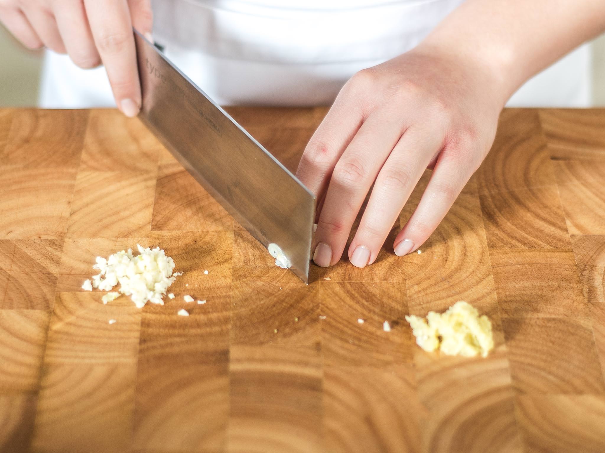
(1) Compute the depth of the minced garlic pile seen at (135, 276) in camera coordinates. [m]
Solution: Approx. 0.431 m.
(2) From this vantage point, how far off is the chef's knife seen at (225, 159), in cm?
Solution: Approx. 45.2 cm.
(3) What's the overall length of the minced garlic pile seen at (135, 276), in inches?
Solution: Approx. 2.0 in.
